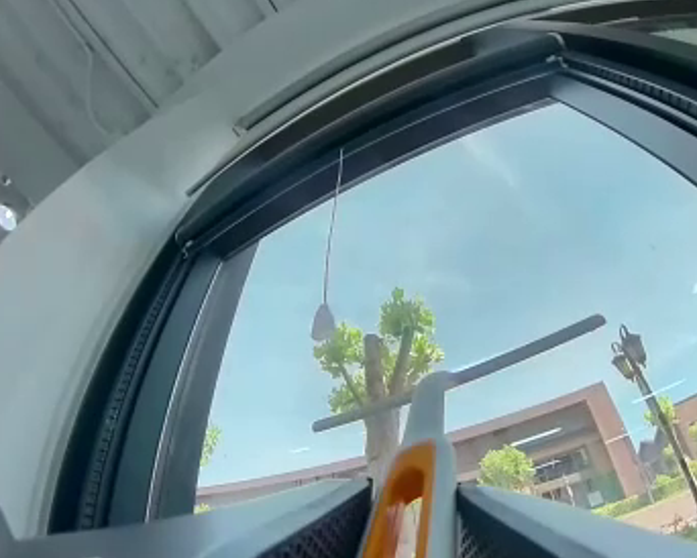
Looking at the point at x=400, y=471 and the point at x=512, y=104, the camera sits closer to the point at x=400, y=471.
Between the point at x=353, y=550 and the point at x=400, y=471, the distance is 3.2 cm.
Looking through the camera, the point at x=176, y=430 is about 44.8 cm away.
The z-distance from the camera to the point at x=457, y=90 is 45.1 cm.
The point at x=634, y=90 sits 24.8 cm from the camera.
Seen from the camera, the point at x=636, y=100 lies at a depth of 24.9 cm.
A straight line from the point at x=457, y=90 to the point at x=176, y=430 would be 70.6 cm long.
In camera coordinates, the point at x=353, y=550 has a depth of 7.9 cm.
